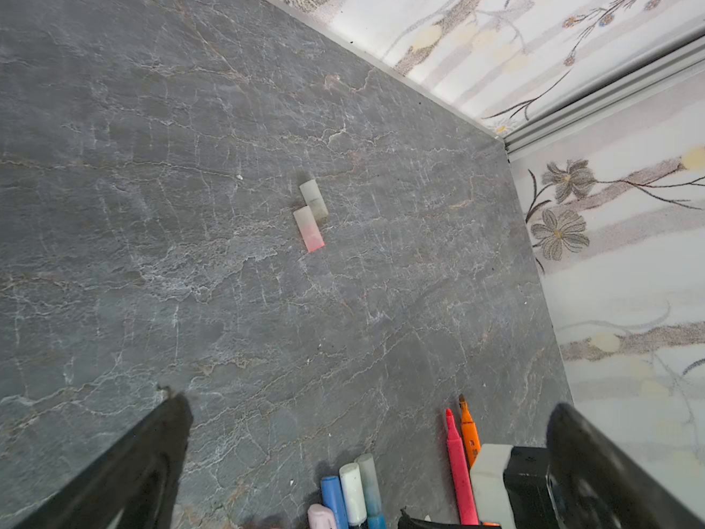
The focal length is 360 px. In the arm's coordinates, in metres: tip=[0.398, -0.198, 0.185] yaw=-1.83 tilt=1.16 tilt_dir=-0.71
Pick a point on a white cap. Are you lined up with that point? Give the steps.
White cap: at (350, 472)
Where the gripper would land if lowered vertically: (150, 420)
Error right in the image ~ 0.141 m
Error up in the image ~ -0.030 m
Image right, in the arm's axes = (cos(yaw), sin(yaw)) = (cos(-1.83), sin(-1.83)) = (-0.256, -0.967)
Image up, in the arm's axes = (-sin(yaw), cos(yaw)) = (0.967, -0.256)
Move = error right * image right + error up * image up = 0.141 * (-0.256, -0.967) + (-0.030) * (0.967, -0.256) = (-0.065, -0.129) m
Target = tip + move = (0.398, -0.198) + (-0.065, -0.129) = (0.333, -0.327) m
Length of the move = sqrt((-0.065)**2 + (-0.129)**2) = 0.144 m
Lined up (within 0.02 m)? 0.144 >= 0.02, so no
